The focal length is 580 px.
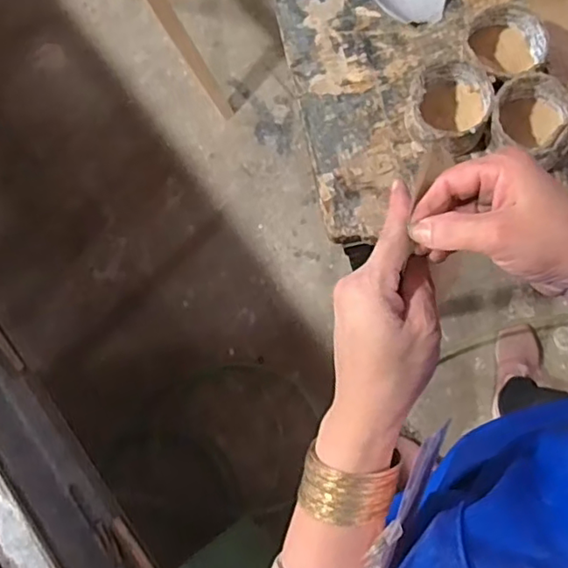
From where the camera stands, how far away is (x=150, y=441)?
136.9cm

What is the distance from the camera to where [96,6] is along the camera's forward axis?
1.658 m

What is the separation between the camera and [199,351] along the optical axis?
1411mm

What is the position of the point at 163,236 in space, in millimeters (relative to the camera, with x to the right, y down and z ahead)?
(-275, -121, 1463)

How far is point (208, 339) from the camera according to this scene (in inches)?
55.70

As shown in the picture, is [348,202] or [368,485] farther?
[348,202]

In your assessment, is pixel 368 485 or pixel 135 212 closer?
pixel 368 485

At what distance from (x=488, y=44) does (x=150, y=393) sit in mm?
1097

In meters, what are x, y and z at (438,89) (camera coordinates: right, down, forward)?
(0.163, -0.202, 0.565)

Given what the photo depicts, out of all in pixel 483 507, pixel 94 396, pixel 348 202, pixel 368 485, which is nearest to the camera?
pixel 483 507

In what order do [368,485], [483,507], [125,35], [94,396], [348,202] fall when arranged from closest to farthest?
[483,507] → [368,485] → [348,202] → [94,396] → [125,35]

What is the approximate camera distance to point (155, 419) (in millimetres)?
1383

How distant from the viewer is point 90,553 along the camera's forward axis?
788mm

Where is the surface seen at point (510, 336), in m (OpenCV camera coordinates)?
(0.527, 0.118, 1.259)

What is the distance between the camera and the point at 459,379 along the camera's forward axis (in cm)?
127.4

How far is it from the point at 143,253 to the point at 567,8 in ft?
3.698

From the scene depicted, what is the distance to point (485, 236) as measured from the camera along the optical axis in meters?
0.290

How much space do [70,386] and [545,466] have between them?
1254 millimetres

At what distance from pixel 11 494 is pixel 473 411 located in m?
0.924

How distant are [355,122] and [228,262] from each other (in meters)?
0.881

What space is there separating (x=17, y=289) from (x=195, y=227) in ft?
1.427

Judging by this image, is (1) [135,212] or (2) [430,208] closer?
(2) [430,208]

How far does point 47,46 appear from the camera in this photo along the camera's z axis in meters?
1.666
